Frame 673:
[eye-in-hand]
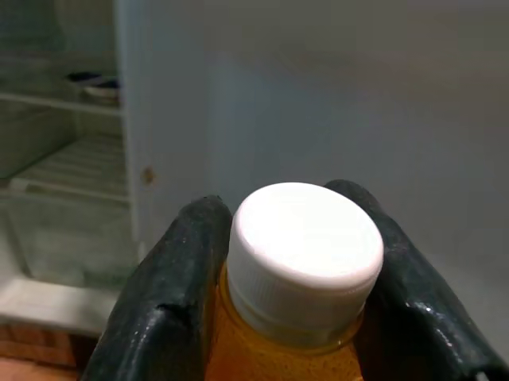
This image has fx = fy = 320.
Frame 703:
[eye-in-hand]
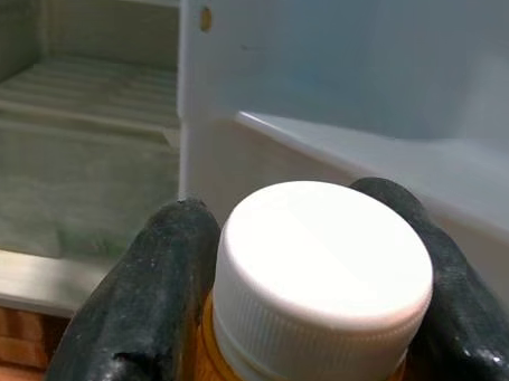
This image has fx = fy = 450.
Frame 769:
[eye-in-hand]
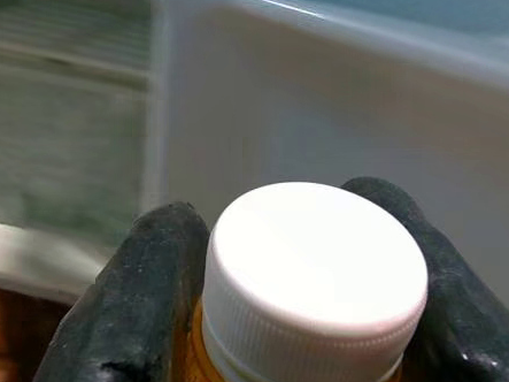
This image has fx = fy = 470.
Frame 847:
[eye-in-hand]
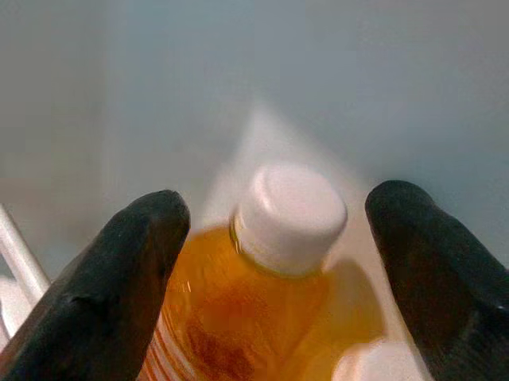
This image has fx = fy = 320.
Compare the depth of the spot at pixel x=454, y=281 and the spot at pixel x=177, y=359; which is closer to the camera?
the spot at pixel x=454, y=281

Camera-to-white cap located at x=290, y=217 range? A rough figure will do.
approx. 8 cm

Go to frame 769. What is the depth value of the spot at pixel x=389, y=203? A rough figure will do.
approx. 8 cm

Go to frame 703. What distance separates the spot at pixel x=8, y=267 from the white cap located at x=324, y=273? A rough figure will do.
approx. 73 cm

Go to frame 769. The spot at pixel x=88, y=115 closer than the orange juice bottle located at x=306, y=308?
no

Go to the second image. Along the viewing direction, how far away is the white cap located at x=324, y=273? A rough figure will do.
approx. 6 cm

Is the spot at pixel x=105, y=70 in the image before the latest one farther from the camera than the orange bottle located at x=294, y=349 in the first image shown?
yes

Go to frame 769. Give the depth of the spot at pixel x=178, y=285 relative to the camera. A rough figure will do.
approx. 6 cm

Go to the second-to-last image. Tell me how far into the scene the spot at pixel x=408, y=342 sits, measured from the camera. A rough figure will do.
approx. 6 cm

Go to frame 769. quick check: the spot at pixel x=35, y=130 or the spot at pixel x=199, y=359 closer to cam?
the spot at pixel x=199, y=359

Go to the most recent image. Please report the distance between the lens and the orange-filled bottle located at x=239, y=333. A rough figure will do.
approx. 9 cm

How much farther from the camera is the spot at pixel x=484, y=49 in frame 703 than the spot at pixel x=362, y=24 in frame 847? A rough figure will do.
15 cm

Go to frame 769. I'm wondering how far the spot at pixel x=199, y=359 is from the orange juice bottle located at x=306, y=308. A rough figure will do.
approx. 2 cm

